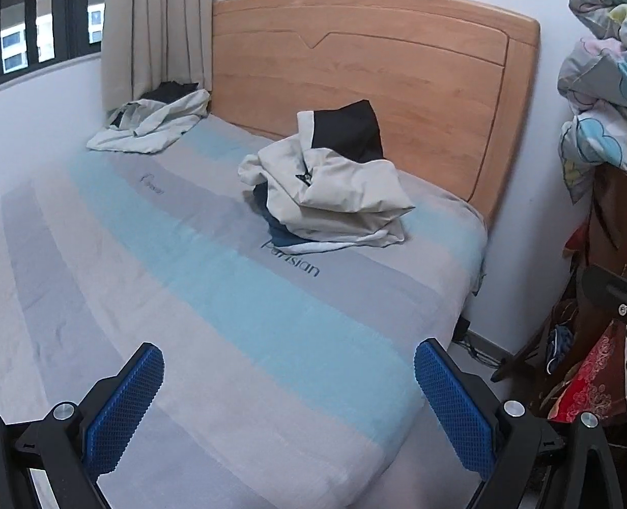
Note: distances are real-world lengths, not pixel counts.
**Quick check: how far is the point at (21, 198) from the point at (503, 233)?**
1550mm.

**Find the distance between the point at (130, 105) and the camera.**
954mm.

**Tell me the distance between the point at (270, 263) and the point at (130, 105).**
936mm.

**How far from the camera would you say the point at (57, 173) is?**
818mm.

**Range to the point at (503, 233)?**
822mm.

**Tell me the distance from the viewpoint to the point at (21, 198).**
696mm.

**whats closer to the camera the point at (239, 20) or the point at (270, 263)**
The point at (270, 263).

